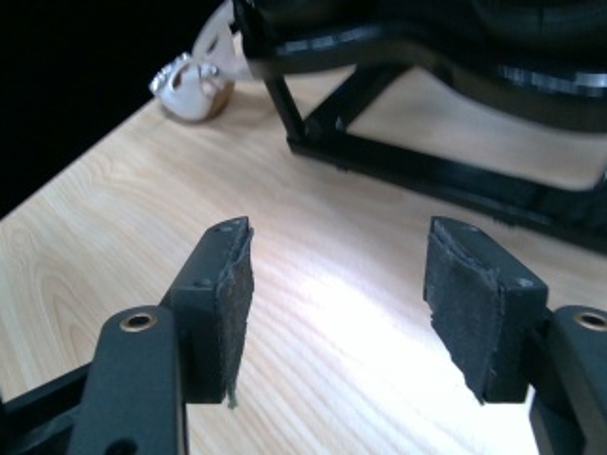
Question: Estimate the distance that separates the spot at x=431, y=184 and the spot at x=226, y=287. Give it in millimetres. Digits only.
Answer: 221

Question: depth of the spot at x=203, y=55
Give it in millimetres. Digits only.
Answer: 377

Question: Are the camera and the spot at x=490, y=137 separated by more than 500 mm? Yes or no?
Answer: no

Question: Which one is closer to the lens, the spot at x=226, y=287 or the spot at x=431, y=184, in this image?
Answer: spot at x=226, y=287

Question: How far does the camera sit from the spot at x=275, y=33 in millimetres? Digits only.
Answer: 257

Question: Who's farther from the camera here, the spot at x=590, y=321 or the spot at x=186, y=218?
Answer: spot at x=186, y=218

